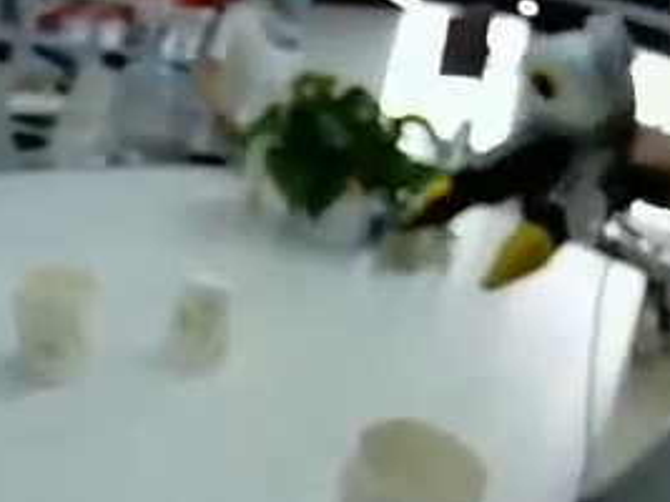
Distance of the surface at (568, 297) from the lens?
It's roughly 113.4cm from the lens.
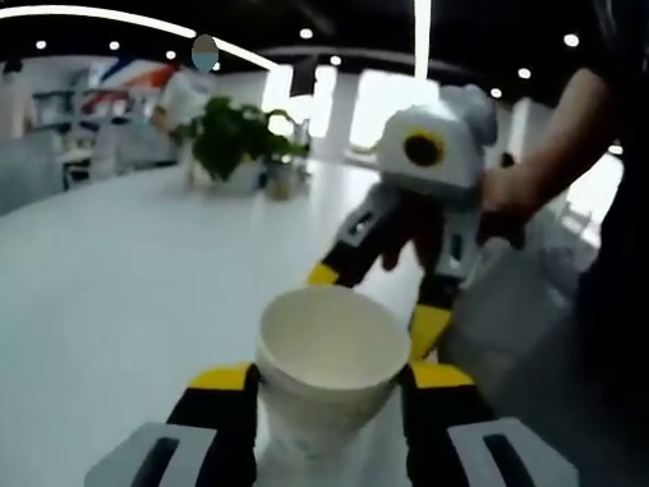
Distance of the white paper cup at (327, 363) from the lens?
It's roughly 10.7cm from the lens.
